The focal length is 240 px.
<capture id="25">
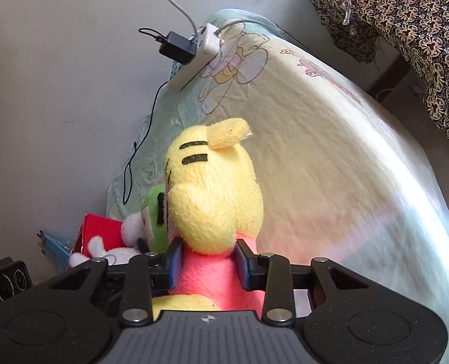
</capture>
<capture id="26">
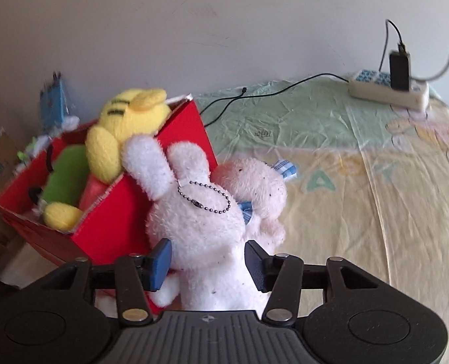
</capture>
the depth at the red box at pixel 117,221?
16.8 cm
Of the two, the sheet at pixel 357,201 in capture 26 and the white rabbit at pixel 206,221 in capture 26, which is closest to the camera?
The white rabbit
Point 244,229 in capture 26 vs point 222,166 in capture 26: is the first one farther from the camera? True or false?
False
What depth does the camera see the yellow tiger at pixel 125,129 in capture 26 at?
19.0 cm
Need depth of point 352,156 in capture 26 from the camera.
30.5 cm
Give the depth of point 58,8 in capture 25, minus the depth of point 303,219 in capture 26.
14.8 cm
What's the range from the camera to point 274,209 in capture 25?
22.8 cm
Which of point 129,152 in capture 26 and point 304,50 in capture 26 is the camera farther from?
Point 304,50 in capture 26
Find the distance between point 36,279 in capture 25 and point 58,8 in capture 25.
178.0 cm
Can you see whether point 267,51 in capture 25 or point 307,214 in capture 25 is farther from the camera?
Point 267,51 in capture 25
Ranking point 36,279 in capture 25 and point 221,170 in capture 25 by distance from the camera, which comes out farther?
Point 36,279 in capture 25
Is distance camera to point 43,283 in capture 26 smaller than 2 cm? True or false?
False
